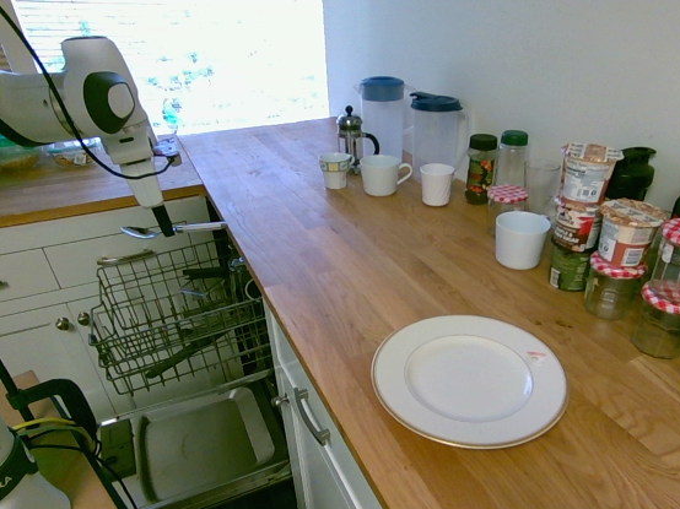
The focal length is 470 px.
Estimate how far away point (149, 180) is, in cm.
78.9
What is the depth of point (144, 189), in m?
0.791
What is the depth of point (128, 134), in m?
0.786
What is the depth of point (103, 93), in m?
0.679
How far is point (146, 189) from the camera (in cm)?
79.3
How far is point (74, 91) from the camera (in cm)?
66.1
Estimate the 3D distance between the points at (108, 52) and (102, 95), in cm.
10.1
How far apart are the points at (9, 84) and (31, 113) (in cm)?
4.7
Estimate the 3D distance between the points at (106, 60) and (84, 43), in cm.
3.3
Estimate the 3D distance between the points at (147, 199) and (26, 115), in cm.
19.1
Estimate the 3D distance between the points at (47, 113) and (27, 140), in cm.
6.8
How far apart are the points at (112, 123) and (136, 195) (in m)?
0.127
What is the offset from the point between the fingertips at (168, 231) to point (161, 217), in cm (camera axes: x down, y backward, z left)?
-2.1, 3.5, -0.2
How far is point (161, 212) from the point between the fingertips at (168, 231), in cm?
5.1
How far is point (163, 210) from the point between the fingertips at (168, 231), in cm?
5.6
